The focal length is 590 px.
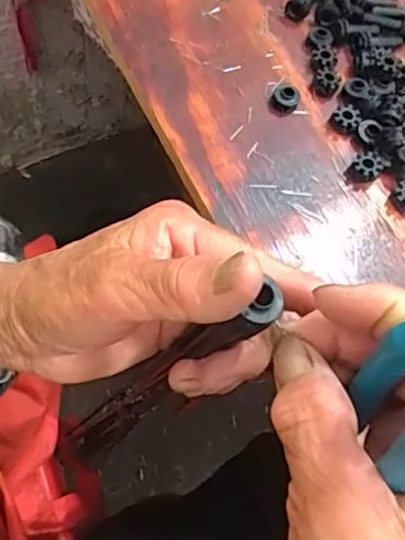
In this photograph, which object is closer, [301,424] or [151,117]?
[301,424]

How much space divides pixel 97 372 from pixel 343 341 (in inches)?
4.48

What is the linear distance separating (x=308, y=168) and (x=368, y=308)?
0.212 m

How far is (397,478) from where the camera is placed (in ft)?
0.578

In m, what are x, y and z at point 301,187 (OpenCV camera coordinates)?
(0.064, -0.055, 0.381)

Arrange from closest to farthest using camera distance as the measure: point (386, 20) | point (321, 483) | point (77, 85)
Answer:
point (321, 483)
point (386, 20)
point (77, 85)

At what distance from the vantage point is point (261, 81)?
41.1cm

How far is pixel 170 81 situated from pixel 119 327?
235 millimetres

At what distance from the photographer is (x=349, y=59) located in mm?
432

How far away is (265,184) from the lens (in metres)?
0.380

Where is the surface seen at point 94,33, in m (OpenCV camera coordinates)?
(-0.137, -0.299, 0.702)

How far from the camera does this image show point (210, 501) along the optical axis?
0.499m

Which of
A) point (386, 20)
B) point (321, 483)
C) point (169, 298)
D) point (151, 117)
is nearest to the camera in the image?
point (321, 483)

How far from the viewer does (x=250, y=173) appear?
0.382 m

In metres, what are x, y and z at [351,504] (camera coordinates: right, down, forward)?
(0.039, 0.060, 0.169)

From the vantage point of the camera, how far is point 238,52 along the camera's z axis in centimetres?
42.1

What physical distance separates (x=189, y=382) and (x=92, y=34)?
1.904 feet

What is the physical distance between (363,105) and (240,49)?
0.100 meters

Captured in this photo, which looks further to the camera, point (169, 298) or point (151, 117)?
point (151, 117)

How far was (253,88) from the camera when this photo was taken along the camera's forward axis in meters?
0.408

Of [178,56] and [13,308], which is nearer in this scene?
[13,308]

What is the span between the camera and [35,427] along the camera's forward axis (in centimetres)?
50.9

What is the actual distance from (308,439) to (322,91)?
292 millimetres
